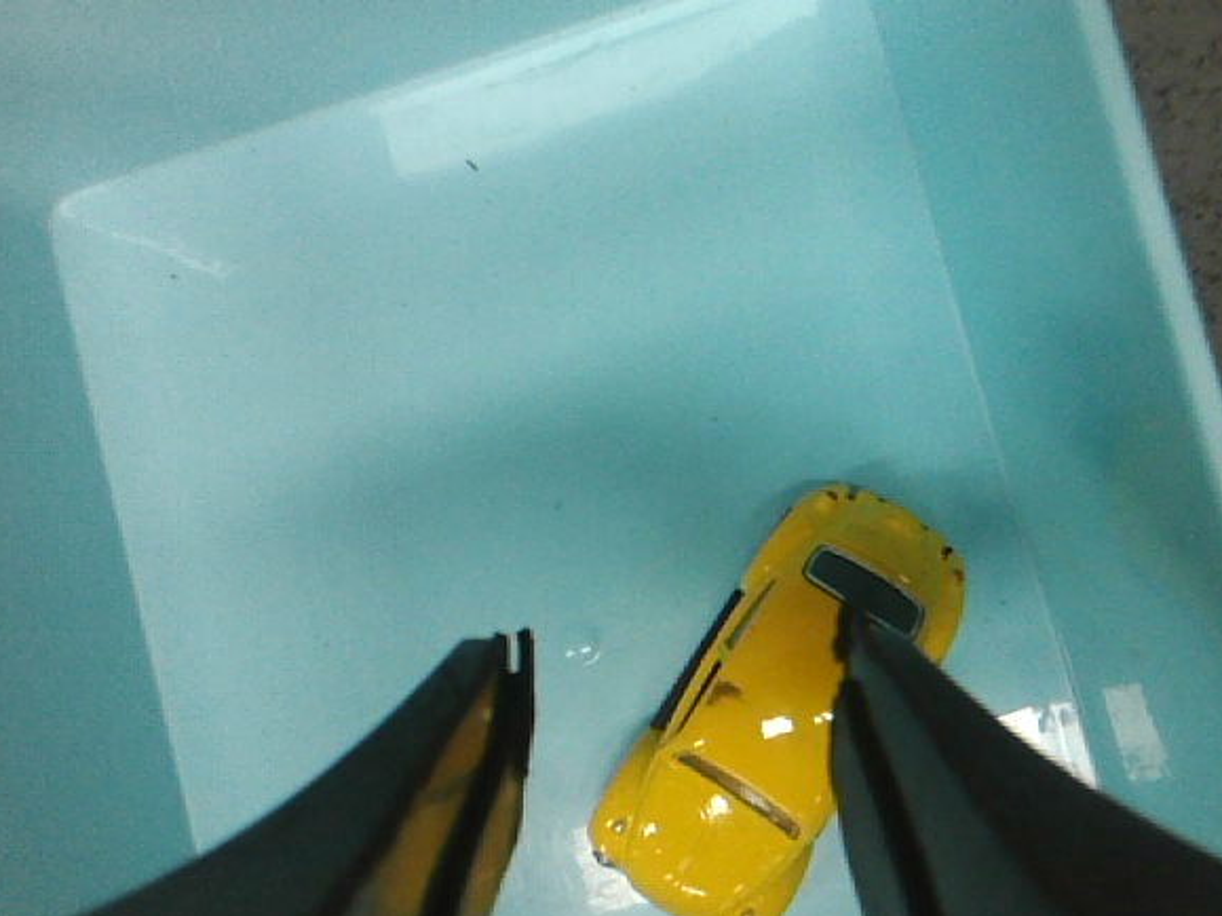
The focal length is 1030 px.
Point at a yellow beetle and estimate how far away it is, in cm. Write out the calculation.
Position in the image: (716, 807)
Endpoints: (660, 903), (911, 515)
Size in pixels = √((911 − 660)² + (903 − 515)²) = 462 px
True size ≈ 10.2 cm
Distance = focal length × true size / size in pixels = 1030 × 10.2 / 462 = 22.7 cm
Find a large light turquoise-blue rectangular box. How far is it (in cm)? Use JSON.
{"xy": [425, 326], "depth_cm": 26.6}
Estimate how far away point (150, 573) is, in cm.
26.9
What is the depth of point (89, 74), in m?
0.23
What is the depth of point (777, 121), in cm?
25.8
